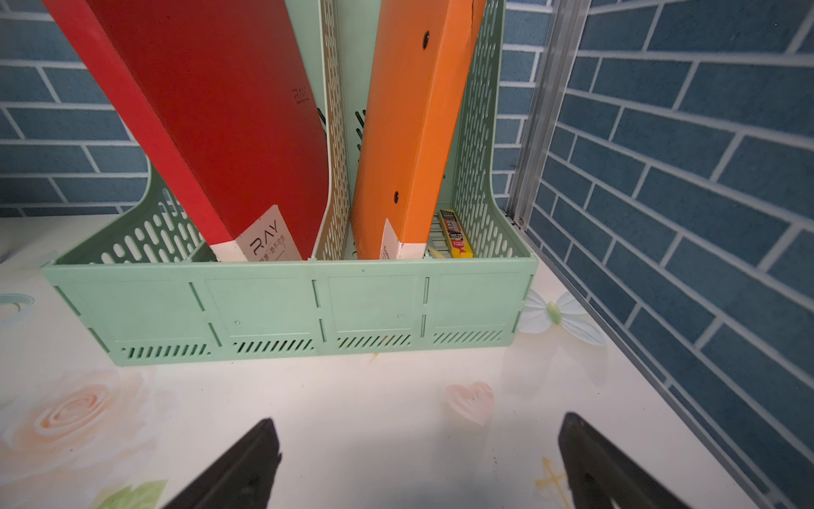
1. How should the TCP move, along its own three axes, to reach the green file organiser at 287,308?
left 0.092 meters, down 0.035 meters, forward 0.111 meters
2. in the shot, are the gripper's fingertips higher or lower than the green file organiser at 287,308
lower
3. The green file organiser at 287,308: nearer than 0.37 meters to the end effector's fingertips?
yes
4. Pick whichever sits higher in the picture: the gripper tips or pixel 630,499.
the gripper tips
